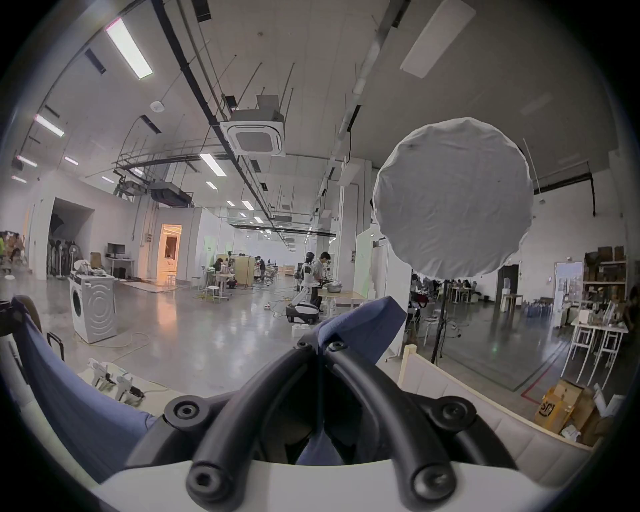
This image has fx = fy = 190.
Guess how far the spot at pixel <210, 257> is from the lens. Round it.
21 ft
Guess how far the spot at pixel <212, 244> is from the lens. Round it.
21 ft
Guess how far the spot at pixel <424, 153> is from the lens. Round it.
2 ft
